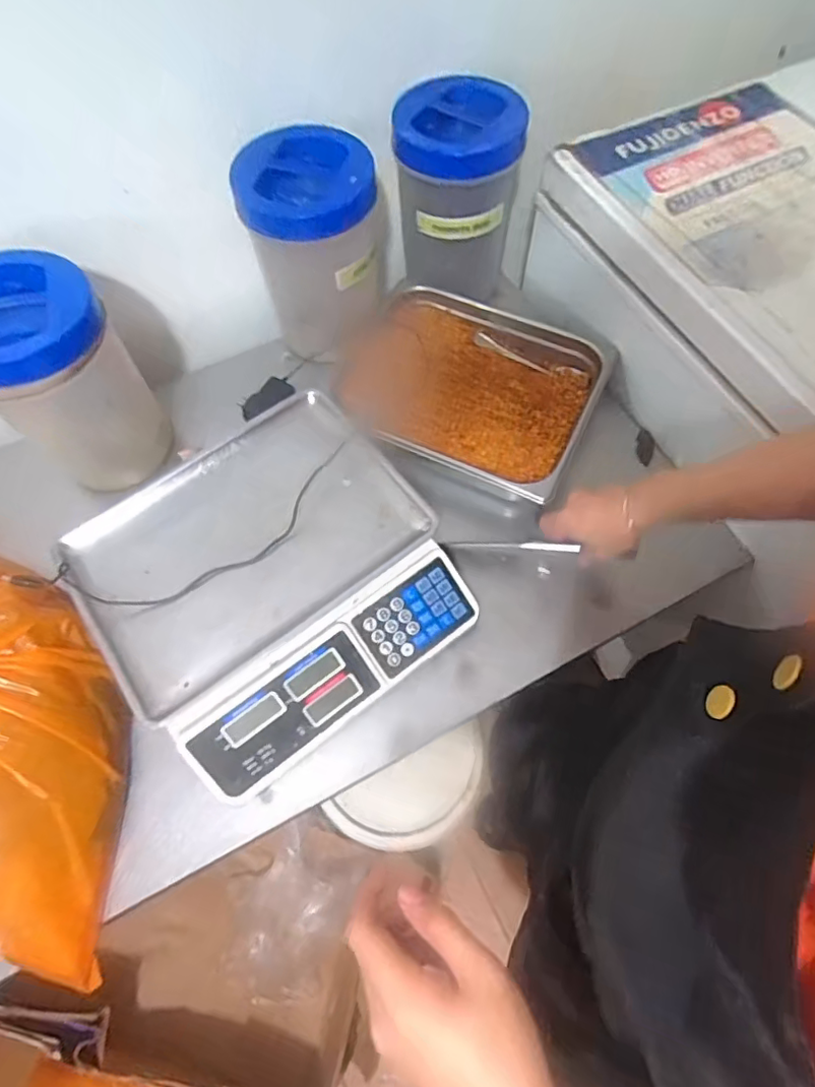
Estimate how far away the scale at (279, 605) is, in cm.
61.2
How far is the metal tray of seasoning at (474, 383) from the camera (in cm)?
75.8
